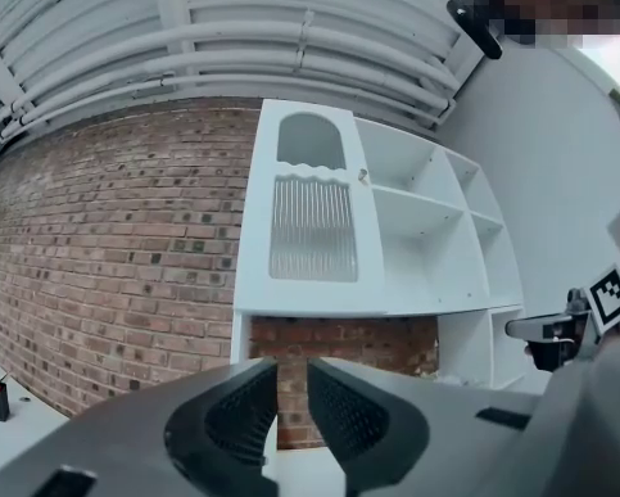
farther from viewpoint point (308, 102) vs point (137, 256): point (308, 102)
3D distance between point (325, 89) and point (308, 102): 144 mm
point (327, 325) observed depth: 661 mm
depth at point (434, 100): 1024 mm
